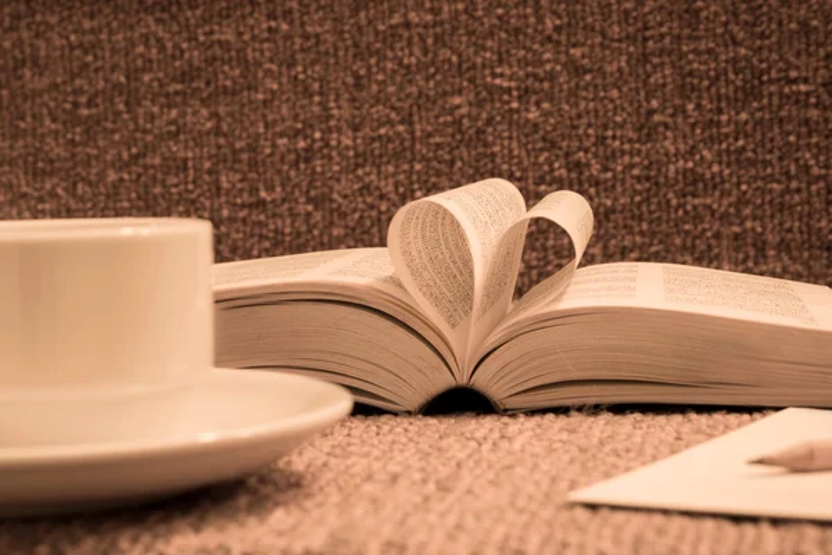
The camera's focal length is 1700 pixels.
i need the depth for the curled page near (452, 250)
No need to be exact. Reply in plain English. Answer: I'd estimate 779 mm.
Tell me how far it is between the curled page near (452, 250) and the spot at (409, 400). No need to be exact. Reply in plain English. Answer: They're about 73 mm apart.
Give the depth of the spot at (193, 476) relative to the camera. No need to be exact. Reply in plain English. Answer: I'd say 567 mm.
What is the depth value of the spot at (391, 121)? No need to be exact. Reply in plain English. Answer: Close to 1020 mm.
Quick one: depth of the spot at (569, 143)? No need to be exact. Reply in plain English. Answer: 1006 mm.
